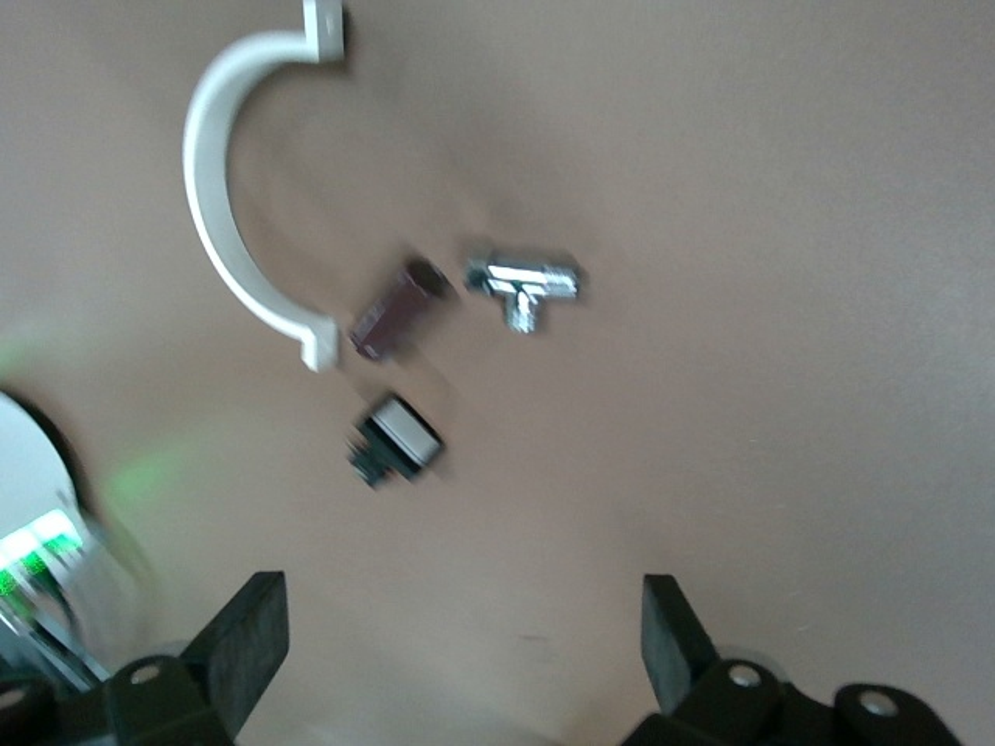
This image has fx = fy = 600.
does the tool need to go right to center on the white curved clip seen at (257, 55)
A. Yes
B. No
B
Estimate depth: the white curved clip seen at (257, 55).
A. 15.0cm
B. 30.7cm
B
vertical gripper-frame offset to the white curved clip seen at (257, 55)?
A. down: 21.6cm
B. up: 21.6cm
B
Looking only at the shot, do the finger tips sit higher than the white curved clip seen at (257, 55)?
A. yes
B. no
B
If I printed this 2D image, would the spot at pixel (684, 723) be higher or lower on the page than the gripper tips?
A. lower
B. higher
A
